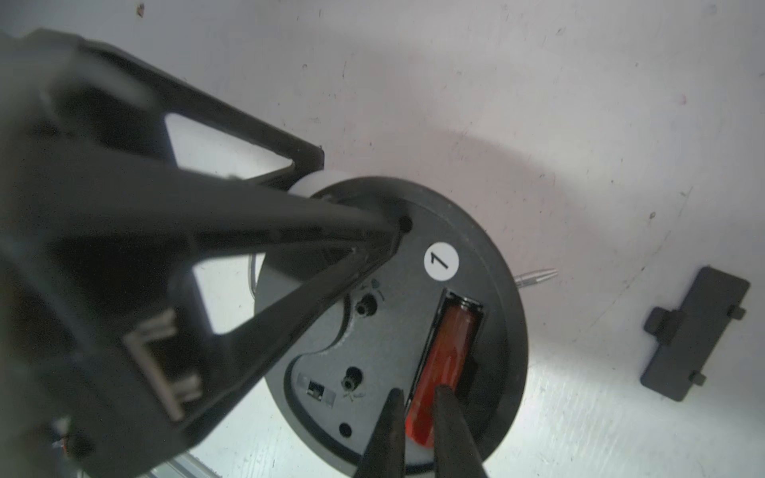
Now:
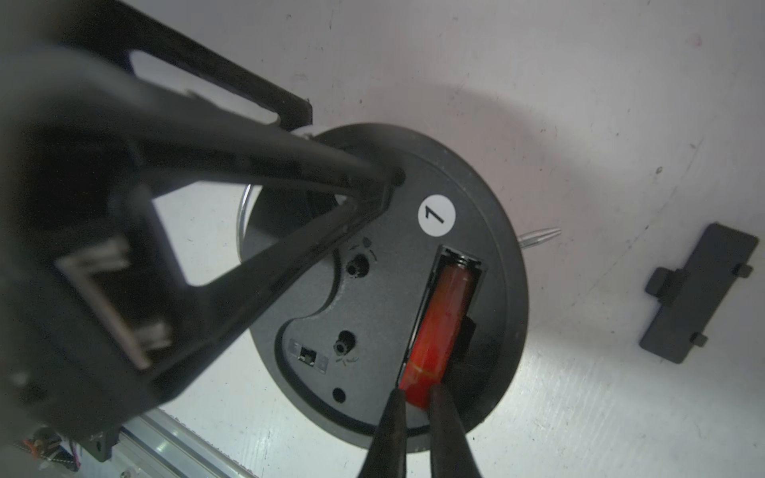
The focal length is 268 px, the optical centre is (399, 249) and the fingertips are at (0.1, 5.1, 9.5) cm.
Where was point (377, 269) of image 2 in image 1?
[384, 309]
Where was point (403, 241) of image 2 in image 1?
[409, 283]
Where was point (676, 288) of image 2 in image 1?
[673, 328]
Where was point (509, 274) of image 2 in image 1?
[509, 318]
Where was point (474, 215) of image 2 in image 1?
[476, 263]
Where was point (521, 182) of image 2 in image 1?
[522, 223]
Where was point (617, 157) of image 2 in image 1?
[612, 202]
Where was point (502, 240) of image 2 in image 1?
[502, 286]
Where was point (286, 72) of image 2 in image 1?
[300, 115]
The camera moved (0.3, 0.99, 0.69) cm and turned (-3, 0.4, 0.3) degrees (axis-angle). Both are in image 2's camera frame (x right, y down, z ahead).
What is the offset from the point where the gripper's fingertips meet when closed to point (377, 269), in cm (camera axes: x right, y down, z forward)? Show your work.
In image 1: (384, 309)
Lens distortion: small, but non-square pixels can throw off triangulation
Depth by eye ≈ 10.2 cm
Right of the camera = (x - centre x) * depth / focal length = (377 - 399) * 10.2 / 268 = -0.8 cm
Down from the camera = (y - centre y) * depth / focal length = (269 - 249) * 10.2 / 268 = 0.8 cm
From the fingertips = (right, down, depth) - fingertips = (-0.8, 0.8, 10.2) - (0.1, 5.1, 9.5) = (-0.9, -4.3, 0.7) cm
Is that point where the fingertips would close? no
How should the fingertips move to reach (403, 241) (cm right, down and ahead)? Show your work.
In image 1: (409, 283)
Lens distortion: small, but non-square pixels can throw off triangulation
Depth by eye ≈ 9.8 cm
Right of the camera = (x - centre x) * depth / focal length = (403 - 399) * 9.8 / 268 = 0.1 cm
Down from the camera = (y - centre y) * depth / focal length = (241 - 249) * 9.8 / 268 = -0.3 cm
From the fingertips = (right, down, depth) - fingertips = (0.1, -0.3, 9.8) - (0.1, 5.1, 9.5) = (0.0, -5.4, 0.3) cm
Is that point where the fingertips would close? no
